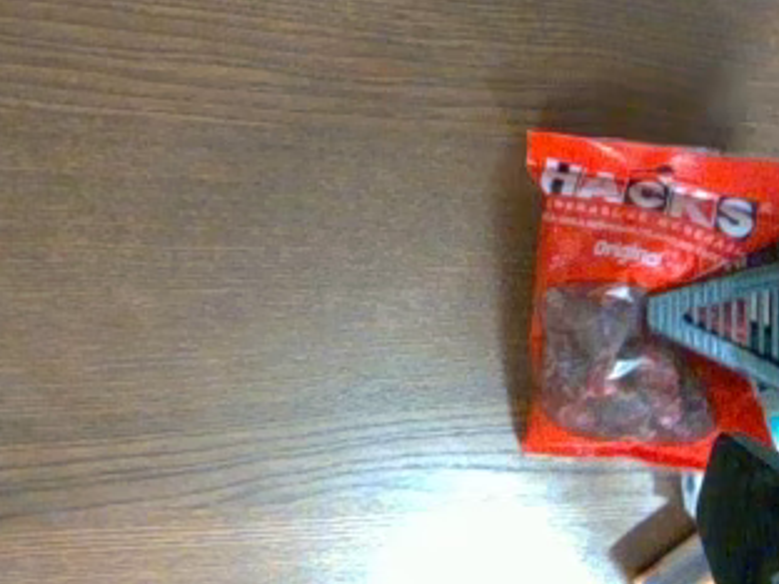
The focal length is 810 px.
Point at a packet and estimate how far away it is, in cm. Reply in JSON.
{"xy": [660, 213], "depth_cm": 36.1}
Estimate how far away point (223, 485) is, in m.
0.36
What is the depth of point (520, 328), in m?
0.39
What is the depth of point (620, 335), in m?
0.36
